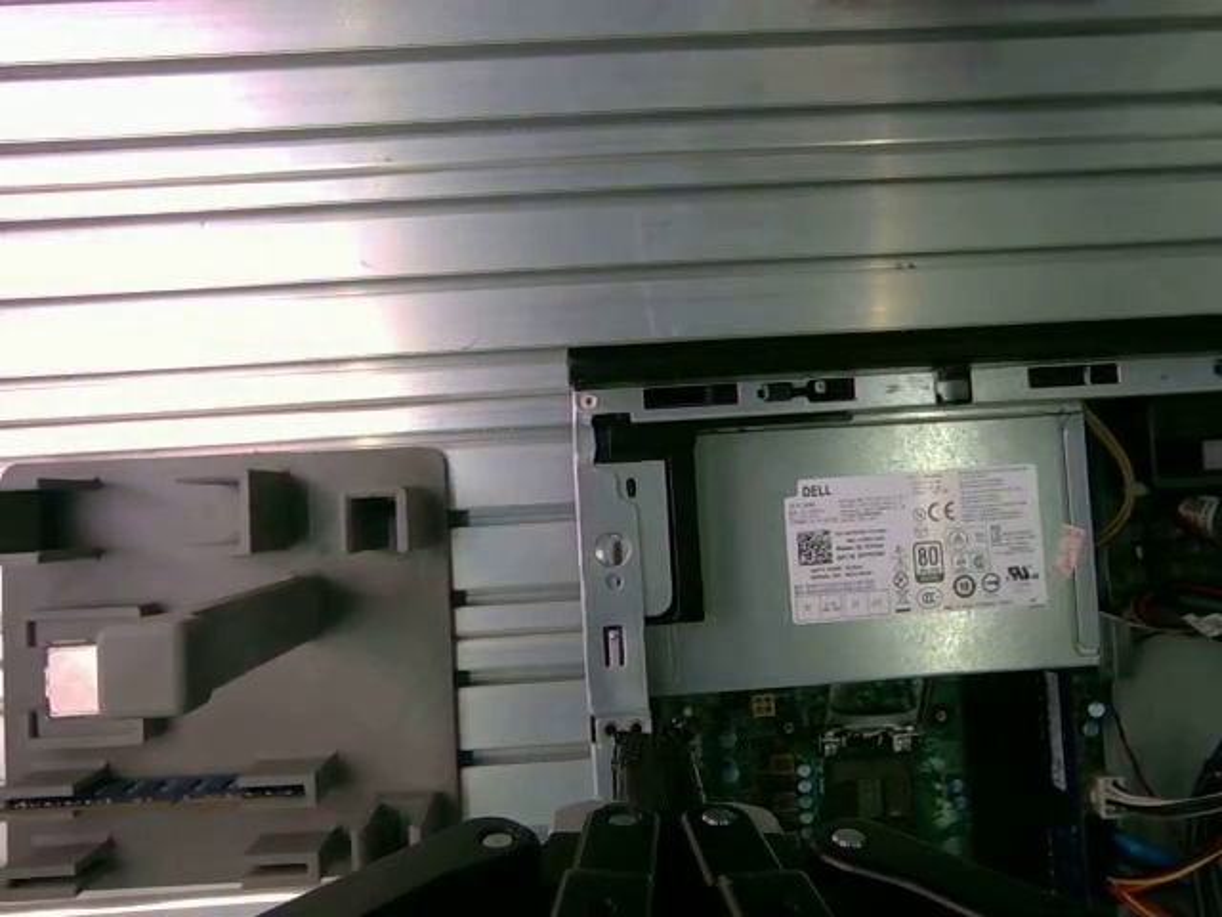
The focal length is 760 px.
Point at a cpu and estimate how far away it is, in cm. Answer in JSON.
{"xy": [75, 677], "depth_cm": 35.2}
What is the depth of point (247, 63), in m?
0.385
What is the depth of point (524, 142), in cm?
38.7
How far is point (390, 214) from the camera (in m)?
0.384
